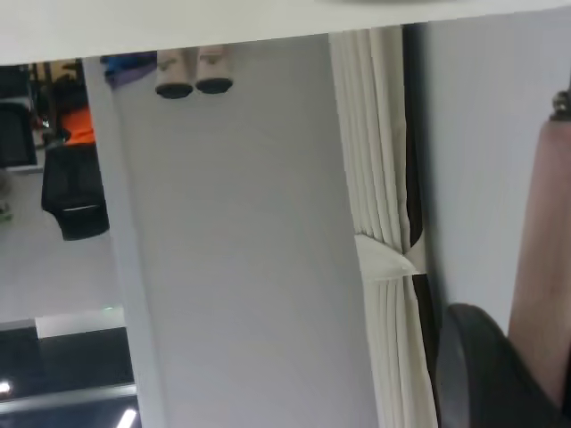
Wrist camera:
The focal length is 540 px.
Can you estimate how far the surface at <252, 72> is from the surface at <57, 348>? Measure in cm. 300 cm.
From the camera's point of view, is the surface at <296, 360> more than 190 cm away? (yes/no) No.
What's the camera's distance to the surface at <14, 107>? Measure in cm. 264 cm.
